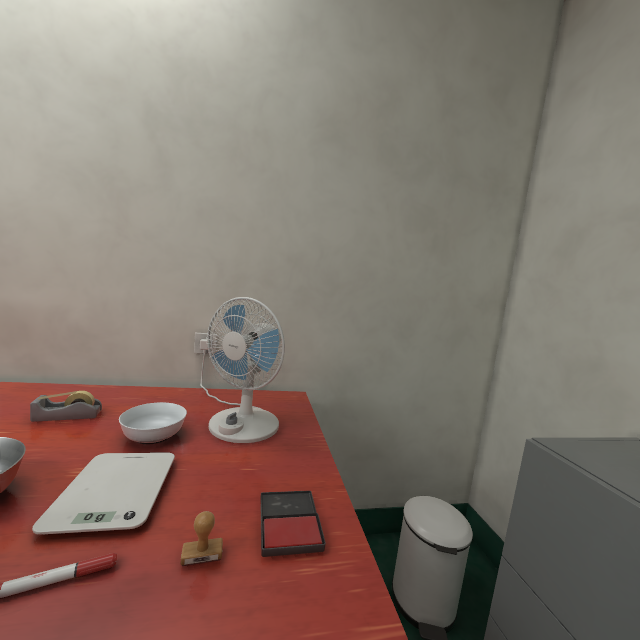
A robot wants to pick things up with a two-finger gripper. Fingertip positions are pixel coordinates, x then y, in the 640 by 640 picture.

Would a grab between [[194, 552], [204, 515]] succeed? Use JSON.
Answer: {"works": true}

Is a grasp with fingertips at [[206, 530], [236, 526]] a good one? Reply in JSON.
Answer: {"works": false, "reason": "finger_hits_object"}

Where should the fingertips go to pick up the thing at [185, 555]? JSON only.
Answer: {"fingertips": [[182, 536], [223, 527]]}

